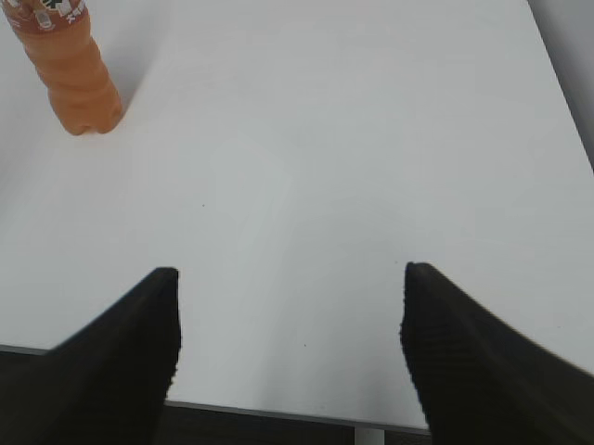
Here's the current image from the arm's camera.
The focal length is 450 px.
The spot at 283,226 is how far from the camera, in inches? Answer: Its depth is about 15.9 inches.
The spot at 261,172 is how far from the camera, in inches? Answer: Its depth is about 17.3 inches.
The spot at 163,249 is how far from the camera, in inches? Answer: Its depth is about 15.1 inches.
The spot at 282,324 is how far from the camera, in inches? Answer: Its depth is about 13.9 inches.
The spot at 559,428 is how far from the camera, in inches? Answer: Its depth is about 2.2 inches.
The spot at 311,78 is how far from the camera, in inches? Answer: Its depth is about 20.8 inches.
